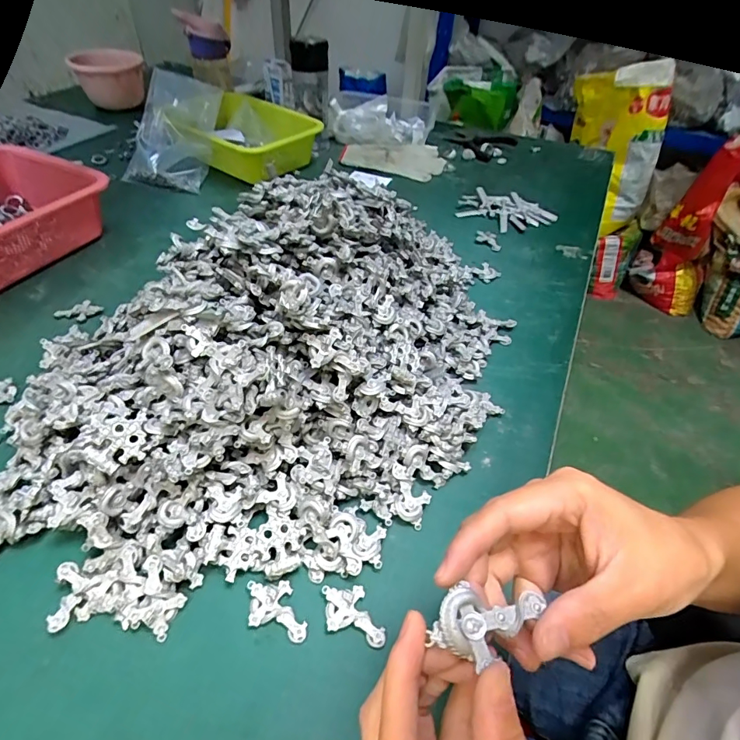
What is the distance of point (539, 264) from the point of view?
636 millimetres

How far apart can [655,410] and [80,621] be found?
5.399 ft

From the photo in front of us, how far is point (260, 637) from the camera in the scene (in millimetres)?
292

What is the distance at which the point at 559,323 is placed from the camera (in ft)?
1.759

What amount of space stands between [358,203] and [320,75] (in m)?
0.548

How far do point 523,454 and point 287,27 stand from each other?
1.113 metres

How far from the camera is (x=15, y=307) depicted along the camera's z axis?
0.525m

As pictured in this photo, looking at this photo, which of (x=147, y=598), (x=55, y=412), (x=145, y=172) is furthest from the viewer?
(x=145, y=172)

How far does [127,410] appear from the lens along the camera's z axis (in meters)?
0.344

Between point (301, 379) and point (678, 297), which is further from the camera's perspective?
point (678, 297)

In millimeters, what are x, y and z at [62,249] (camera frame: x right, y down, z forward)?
(-413, -161, 595)

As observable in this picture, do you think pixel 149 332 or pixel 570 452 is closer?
pixel 149 332

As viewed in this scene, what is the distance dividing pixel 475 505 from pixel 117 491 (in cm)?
27.5

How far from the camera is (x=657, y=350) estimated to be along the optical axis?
5.612 feet

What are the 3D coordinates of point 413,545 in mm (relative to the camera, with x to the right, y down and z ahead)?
(33, 135, 341)

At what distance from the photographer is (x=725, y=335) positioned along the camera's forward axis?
69.54 inches

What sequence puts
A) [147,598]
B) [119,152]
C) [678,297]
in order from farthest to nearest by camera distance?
1. [678,297]
2. [119,152]
3. [147,598]

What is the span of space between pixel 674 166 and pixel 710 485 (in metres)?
1.261

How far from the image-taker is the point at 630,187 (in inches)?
65.32

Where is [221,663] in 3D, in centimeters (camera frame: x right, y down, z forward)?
(-9.4, 18.7, 28.2)

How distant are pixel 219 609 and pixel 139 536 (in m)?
0.080

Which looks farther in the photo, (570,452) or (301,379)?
(570,452)

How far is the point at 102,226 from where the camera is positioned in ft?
2.107
